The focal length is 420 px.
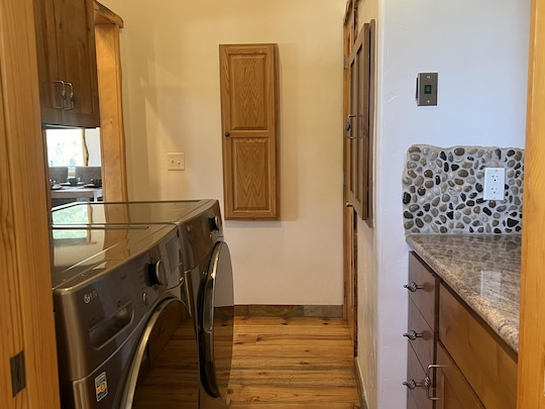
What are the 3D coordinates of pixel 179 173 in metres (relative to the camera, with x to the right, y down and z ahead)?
(-0.66, -0.22, 2.97)

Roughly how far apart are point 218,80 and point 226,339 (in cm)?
187

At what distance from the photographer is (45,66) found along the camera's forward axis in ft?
5.00

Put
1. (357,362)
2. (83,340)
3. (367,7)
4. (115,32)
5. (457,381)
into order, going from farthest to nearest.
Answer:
(115,32)
(357,362)
(367,7)
(457,381)
(83,340)

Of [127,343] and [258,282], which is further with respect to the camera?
[258,282]

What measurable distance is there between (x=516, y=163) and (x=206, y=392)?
1260mm

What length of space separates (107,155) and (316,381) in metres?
1.92

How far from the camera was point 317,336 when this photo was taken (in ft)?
8.92

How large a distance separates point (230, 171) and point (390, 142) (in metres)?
1.60

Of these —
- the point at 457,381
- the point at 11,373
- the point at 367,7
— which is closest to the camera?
the point at 11,373

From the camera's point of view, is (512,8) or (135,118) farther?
(135,118)

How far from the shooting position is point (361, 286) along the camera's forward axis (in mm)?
2007

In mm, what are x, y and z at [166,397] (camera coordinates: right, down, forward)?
(-238, 431, 950)

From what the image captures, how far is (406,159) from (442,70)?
1.02ft

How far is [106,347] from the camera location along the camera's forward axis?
748 mm

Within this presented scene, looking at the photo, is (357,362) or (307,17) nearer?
(357,362)

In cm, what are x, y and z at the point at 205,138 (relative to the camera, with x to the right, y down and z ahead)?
(-47, -46, 293)

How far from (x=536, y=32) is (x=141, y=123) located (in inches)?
109

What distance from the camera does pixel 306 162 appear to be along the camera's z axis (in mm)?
2898

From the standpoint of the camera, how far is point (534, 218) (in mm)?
503

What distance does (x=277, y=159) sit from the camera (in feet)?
9.31

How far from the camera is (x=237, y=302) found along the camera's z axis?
10.0 ft

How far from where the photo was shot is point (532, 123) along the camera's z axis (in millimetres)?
499
